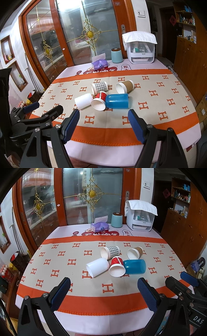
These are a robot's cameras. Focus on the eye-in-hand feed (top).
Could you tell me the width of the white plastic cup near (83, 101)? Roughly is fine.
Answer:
About 6 centimetres.
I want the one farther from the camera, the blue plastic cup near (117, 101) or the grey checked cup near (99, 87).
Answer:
The grey checked cup.
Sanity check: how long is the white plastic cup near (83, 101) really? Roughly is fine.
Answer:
About 9 centimetres.
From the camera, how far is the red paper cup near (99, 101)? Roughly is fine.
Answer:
About 34 centimetres.
